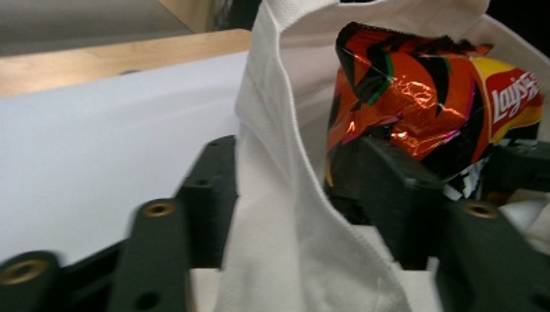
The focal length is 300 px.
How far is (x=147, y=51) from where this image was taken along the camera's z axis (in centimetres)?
39.3

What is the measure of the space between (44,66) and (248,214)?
0.944ft

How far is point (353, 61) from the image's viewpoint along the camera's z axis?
5.15 inches

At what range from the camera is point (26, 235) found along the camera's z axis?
18.4 cm

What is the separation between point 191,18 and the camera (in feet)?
6.072

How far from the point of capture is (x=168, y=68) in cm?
34.1

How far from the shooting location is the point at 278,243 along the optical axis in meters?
0.214

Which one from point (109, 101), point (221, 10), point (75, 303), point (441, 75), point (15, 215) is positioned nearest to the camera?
point (75, 303)

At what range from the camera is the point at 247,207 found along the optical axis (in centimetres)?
23.0

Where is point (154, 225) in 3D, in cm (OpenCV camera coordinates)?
(-2.7, 1.6, 6.5)

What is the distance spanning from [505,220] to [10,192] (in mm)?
268

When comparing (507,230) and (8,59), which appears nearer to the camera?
(507,230)

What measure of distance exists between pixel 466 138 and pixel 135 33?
6.191ft

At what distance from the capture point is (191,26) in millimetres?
1882

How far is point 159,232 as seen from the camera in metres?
0.063

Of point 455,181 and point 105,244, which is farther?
point 105,244

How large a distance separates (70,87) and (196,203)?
0.280 m

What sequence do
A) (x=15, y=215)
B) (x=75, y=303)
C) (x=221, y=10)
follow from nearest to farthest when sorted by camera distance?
(x=75, y=303) < (x=15, y=215) < (x=221, y=10)

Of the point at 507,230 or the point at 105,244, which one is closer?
the point at 507,230

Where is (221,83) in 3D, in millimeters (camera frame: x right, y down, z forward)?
(-64, -86, 350)

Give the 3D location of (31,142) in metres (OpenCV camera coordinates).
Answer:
(-0.192, -0.011, 0.228)

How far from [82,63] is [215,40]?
0.200 metres

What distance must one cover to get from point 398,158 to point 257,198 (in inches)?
6.25
